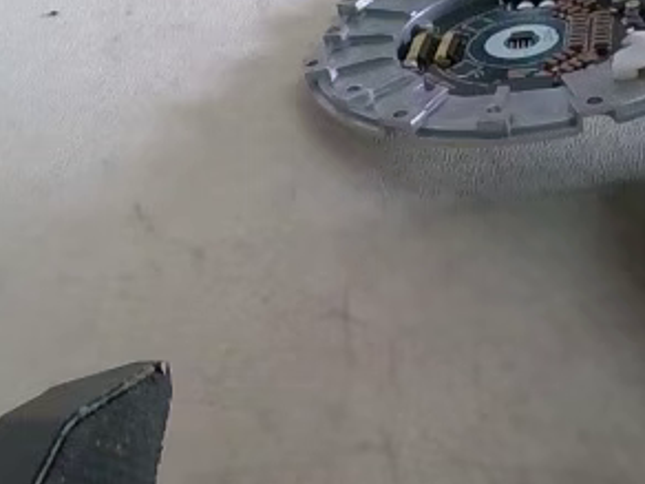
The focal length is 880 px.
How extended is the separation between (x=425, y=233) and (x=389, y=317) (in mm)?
21

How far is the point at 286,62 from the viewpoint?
8.05 inches

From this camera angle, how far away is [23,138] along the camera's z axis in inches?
7.63

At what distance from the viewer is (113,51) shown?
216mm

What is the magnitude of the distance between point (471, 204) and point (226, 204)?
0.05 m

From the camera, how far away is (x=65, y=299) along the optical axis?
15.7 cm

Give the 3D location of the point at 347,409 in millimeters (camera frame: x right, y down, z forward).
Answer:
(4, 26, 132)

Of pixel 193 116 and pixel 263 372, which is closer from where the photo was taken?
pixel 263 372

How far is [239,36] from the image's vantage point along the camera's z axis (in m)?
0.21

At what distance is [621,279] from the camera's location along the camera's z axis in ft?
0.48

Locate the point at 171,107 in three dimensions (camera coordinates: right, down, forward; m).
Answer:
(-0.033, -0.029, 0.197)

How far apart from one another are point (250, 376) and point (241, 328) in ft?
0.04

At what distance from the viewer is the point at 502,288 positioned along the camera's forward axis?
0.15m

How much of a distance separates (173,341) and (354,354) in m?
0.03

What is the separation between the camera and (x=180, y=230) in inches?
6.56

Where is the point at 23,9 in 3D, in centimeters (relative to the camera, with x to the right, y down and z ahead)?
(-7.7, -6.0, 23.4)

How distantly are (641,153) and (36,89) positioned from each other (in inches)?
5.29

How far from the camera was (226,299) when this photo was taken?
0.15 meters

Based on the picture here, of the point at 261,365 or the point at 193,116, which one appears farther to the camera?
the point at 193,116

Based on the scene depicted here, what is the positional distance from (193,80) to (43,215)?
0.163 ft
